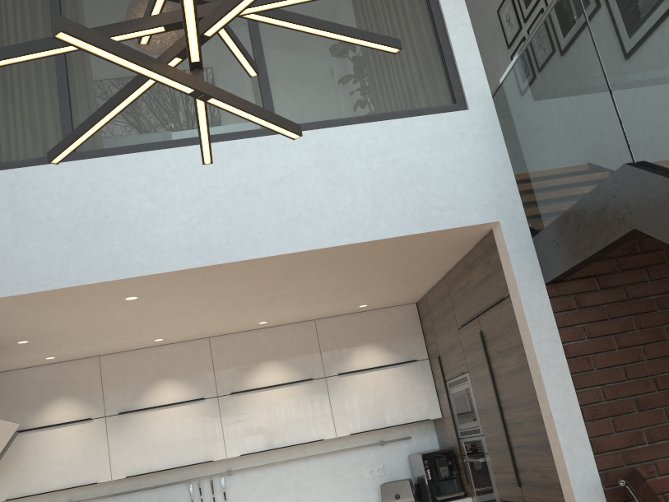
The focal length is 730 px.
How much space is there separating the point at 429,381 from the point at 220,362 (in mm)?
1682

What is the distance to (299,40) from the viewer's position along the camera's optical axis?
171 inches

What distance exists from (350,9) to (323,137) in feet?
2.99

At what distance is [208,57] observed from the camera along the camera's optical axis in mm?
4250

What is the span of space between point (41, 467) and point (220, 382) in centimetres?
144

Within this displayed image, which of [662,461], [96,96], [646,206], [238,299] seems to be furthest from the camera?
[238,299]

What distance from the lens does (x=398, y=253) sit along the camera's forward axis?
4389 millimetres

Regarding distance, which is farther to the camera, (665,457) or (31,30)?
(31,30)

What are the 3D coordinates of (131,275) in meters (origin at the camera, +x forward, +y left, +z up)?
(3.78, 1.06, -0.13)

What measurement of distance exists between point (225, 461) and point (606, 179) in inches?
153

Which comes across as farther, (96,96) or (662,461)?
(96,96)

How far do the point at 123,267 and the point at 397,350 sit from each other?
2.80 metres

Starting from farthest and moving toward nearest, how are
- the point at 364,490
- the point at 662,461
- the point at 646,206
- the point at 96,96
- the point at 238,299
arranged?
the point at 364,490 → the point at 238,299 → the point at 96,96 → the point at 662,461 → the point at 646,206

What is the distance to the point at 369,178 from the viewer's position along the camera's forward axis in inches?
161

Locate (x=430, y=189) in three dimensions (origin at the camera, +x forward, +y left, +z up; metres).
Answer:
(4.12, -0.54, 0.35)

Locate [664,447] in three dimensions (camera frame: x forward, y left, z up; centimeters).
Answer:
(385, -171, -102)

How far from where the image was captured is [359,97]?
429 centimetres

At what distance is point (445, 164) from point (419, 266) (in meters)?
0.88

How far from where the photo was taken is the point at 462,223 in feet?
13.4

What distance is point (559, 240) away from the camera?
3.79 m

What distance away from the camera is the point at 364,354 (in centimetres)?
592

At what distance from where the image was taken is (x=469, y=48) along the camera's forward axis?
174 inches

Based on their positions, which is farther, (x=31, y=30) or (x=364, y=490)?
(x=364, y=490)
